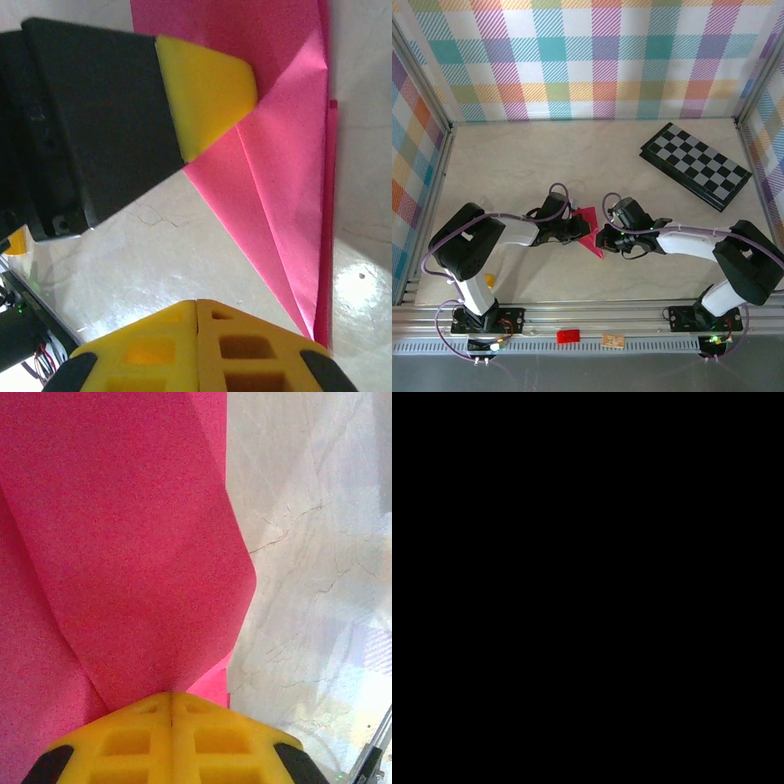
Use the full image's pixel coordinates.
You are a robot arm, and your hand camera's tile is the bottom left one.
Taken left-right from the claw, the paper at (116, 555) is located 1.2 cm left.
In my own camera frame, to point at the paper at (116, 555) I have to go up.
